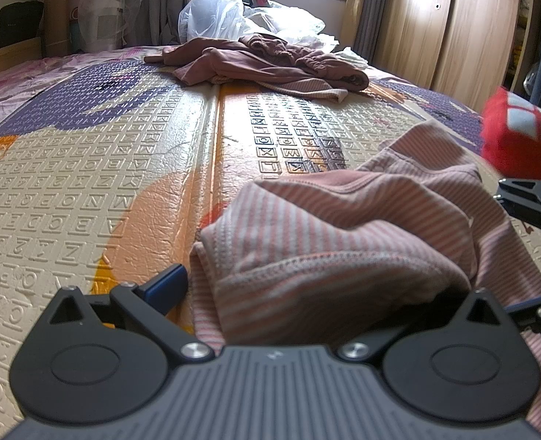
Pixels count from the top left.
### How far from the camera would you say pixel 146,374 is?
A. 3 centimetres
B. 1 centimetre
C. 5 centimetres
C

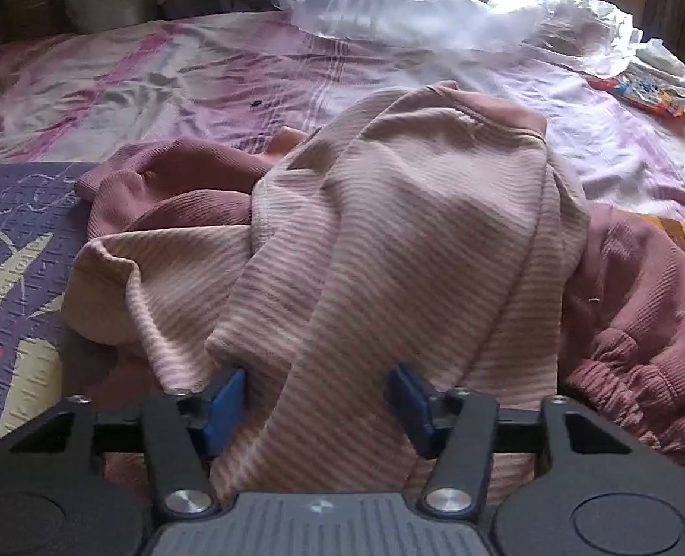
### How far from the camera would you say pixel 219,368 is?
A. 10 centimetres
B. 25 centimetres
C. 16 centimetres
C

